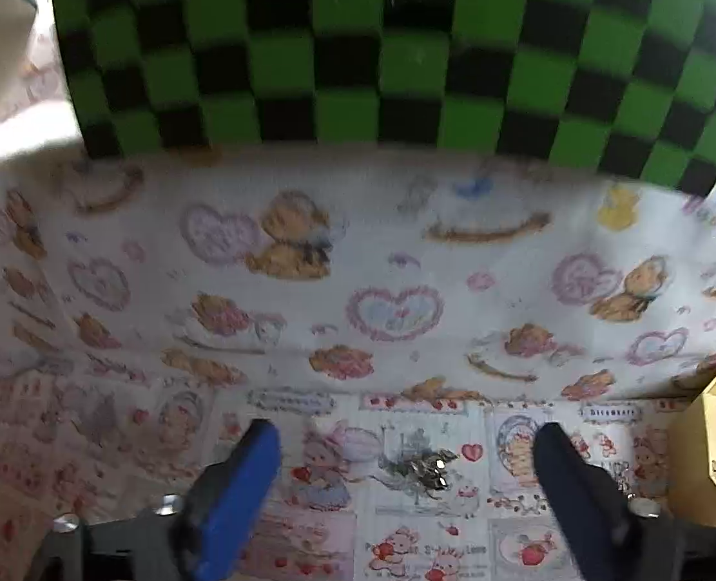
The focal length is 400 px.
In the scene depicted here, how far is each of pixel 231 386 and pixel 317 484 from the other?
2.67 inches

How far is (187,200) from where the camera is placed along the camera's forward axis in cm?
11.6

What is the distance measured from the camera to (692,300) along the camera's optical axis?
12.7cm

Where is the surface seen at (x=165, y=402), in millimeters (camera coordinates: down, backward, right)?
(56, -186, -103)

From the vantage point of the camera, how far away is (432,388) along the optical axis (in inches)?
7.21

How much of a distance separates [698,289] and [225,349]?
212 mm

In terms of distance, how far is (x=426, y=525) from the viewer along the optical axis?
0.143 metres

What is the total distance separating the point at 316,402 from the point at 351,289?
73mm

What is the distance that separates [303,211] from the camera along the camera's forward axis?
118mm

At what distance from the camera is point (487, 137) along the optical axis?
3.01 inches

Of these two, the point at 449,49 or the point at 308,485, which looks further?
the point at 308,485

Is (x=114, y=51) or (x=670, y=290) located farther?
(x=670, y=290)

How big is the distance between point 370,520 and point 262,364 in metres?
0.085

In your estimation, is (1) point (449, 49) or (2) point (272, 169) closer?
(1) point (449, 49)

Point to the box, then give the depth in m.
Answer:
(694, 437), 0.134 m

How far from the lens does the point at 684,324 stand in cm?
13.8

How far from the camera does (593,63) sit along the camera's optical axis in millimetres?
59

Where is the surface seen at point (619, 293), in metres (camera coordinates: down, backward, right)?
(0.000, -0.129, 0.100)
